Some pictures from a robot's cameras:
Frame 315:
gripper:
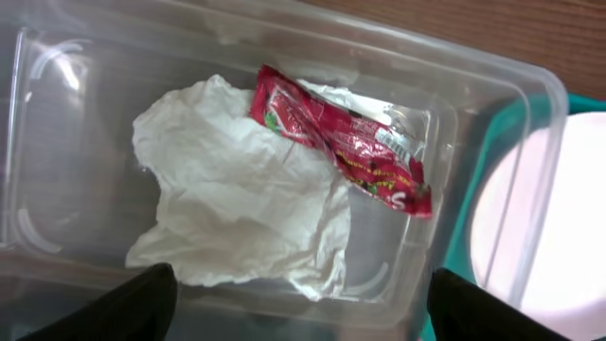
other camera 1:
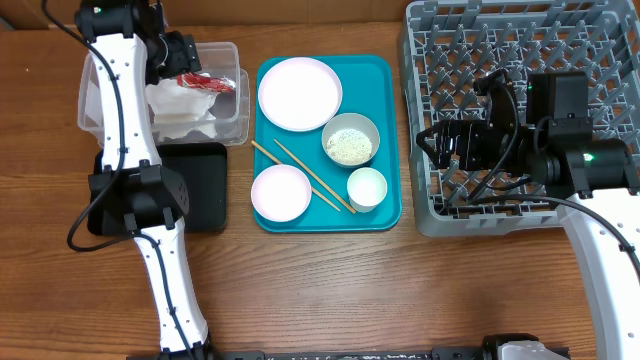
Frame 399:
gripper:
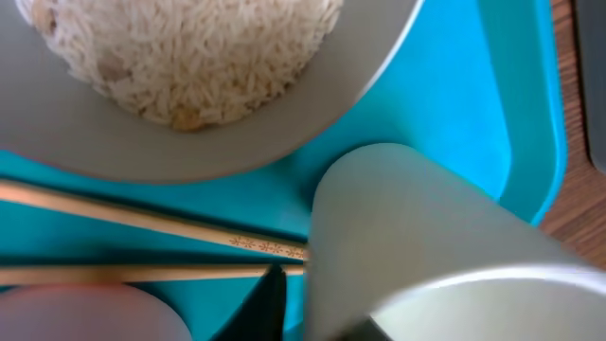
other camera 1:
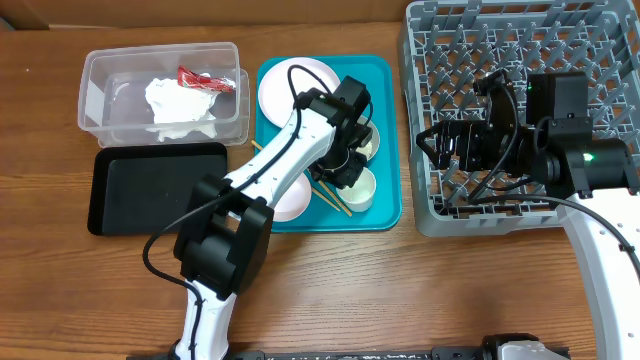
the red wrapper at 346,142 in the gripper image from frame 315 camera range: 0.206 meters
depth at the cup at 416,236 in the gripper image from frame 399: 0.073 meters
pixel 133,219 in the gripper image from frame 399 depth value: 0.121 meters
